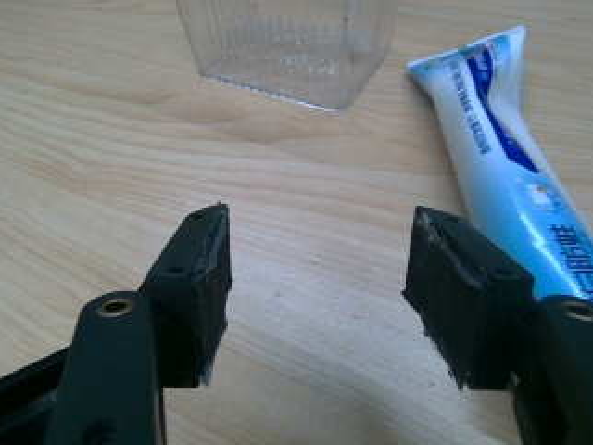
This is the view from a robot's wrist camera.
| the cup near (288, 47) rearward offset from the tube near (510, 158) | 5.8 cm |
| proximity winner point (438, 36) vs point (299, 164) | point (299, 164) |
| point (260, 139) distance to camera | 20.9 cm |
